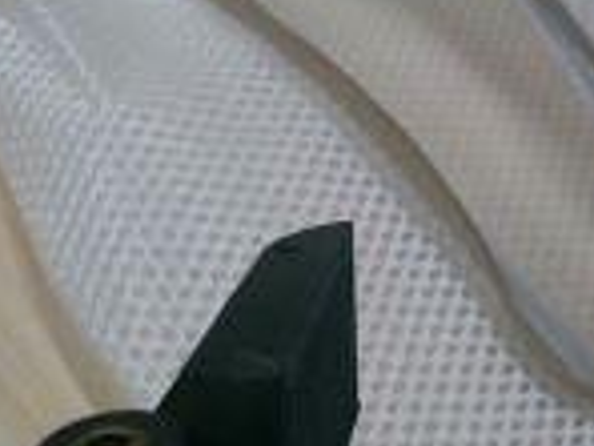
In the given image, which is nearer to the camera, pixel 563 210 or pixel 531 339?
pixel 531 339

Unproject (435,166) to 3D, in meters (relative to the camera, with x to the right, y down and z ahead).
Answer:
(0.033, -0.013, 0.205)

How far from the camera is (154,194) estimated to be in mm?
197

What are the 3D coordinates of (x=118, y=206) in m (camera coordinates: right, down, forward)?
(-0.036, -0.003, 0.197)

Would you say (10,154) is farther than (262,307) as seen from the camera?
Yes

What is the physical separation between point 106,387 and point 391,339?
2.23 inches

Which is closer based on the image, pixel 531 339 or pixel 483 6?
pixel 531 339

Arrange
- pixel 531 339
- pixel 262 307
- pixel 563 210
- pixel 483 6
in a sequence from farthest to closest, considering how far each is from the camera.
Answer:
pixel 483 6 > pixel 563 210 > pixel 531 339 > pixel 262 307

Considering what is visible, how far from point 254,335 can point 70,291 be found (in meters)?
0.118

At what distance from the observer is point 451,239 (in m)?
0.185

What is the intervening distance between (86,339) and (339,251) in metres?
0.104

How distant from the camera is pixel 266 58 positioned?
0.709ft

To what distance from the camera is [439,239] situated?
0.186 metres

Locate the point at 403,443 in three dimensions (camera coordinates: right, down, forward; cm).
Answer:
(2.1, 4.3, 16.8)

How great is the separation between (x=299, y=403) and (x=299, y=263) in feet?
0.068

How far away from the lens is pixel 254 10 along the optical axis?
22.8 cm

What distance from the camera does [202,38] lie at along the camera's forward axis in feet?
0.734

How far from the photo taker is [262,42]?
0.724 feet

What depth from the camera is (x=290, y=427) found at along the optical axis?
75mm

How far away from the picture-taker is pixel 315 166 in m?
0.197

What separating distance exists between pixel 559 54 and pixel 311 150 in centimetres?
6.6

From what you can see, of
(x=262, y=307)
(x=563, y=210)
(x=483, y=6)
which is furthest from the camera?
(x=483, y=6)

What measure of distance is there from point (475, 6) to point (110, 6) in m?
0.093
